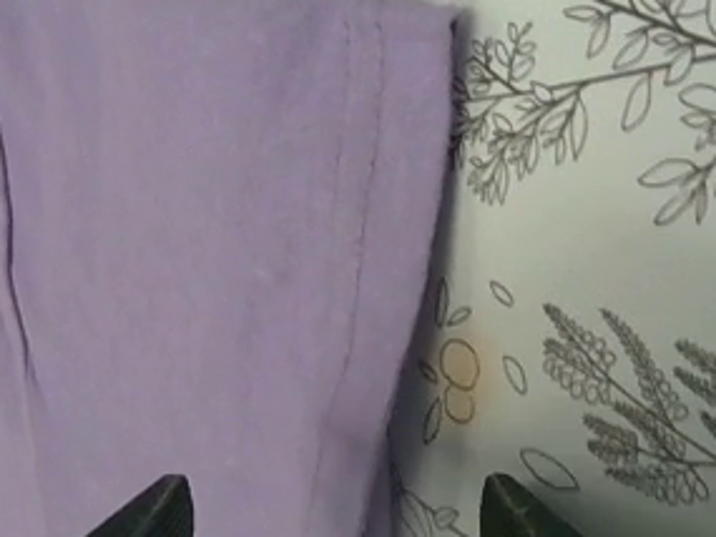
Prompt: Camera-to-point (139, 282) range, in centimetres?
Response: I'd say 22.4 cm.

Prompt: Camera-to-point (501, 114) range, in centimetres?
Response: I'd say 14.7 cm.

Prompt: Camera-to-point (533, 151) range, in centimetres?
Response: I'd say 14.2 cm.

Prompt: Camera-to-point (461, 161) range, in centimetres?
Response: I'd say 15.4 cm.

